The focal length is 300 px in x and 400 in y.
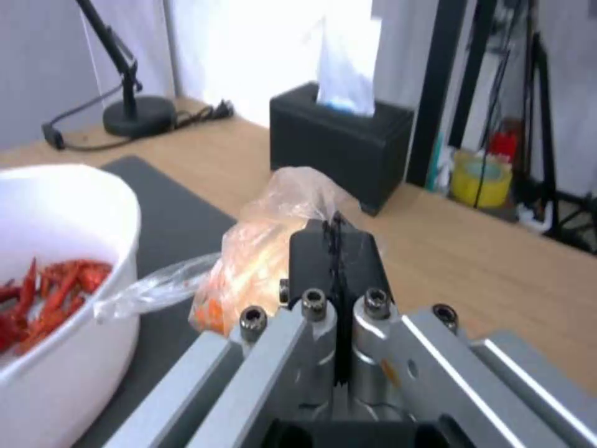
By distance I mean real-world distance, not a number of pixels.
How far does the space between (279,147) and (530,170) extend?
92.13 inches

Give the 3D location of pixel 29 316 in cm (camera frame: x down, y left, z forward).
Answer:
(6.7, 26.1, 28.9)

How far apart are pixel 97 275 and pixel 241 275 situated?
23.1 cm

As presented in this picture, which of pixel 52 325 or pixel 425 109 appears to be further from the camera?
pixel 425 109

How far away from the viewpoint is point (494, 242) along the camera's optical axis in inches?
16.35

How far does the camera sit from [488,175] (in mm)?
729

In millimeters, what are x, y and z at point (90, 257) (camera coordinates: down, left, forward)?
(27, 229, 328)

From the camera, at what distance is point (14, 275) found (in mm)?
313

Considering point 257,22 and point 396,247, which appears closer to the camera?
point 396,247

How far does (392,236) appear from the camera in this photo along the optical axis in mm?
417

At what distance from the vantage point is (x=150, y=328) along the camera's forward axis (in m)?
0.302

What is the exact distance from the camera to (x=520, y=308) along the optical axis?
0.333m

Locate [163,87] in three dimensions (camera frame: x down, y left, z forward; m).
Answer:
(-0.276, 0.367, 0.808)

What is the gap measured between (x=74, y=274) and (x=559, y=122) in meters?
2.734

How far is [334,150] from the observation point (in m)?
0.452

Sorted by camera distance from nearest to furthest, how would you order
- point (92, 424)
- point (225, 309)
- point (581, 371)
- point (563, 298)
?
point (225, 309), point (92, 424), point (581, 371), point (563, 298)

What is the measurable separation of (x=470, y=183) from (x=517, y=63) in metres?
1.883

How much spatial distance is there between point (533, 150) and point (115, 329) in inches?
106.06

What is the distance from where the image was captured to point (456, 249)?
402 mm

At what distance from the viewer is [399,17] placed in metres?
0.578

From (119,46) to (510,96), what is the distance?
2.496m

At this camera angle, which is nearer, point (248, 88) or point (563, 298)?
point (563, 298)

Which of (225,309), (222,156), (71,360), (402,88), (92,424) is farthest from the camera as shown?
(402,88)
